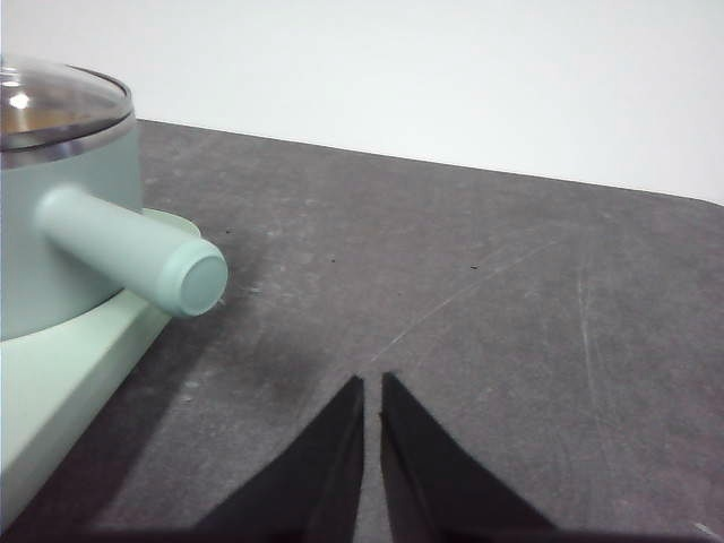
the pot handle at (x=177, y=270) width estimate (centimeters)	3
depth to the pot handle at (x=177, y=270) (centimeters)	19
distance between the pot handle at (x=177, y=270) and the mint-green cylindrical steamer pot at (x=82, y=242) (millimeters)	53
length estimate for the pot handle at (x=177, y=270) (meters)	0.09
